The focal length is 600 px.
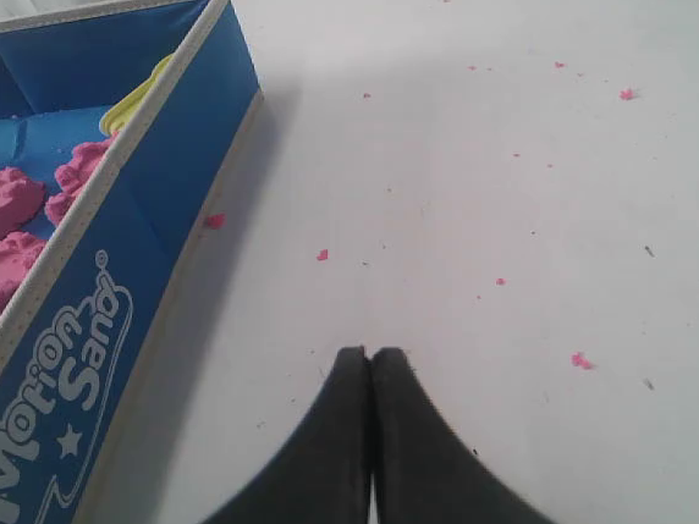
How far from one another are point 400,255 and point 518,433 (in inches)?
4.53

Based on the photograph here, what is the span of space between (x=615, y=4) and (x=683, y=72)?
4.50 inches

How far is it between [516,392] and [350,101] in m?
0.27

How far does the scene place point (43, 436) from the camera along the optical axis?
0.771ft

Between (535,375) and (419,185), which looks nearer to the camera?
(535,375)

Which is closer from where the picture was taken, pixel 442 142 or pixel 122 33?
pixel 442 142

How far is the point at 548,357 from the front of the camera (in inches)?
10.41

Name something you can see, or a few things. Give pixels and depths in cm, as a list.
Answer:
- blue Motion Sand box (121,283): 28.9 cm

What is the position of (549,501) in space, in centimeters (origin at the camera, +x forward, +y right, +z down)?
(22.3, 7.2, 8.6)

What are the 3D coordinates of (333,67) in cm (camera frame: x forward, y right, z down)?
(48.7, -1.4, -16.0)

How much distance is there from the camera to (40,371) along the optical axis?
0.24 metres

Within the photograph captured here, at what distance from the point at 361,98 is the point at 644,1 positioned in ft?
0.79

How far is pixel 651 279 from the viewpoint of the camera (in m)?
0.28

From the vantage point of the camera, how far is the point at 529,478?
23.0 centimetres

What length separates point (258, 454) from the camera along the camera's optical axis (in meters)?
0.26

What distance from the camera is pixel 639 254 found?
29.4cm

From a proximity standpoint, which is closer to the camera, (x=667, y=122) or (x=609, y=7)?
(x=667, y=122)

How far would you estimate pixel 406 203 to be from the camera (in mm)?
354
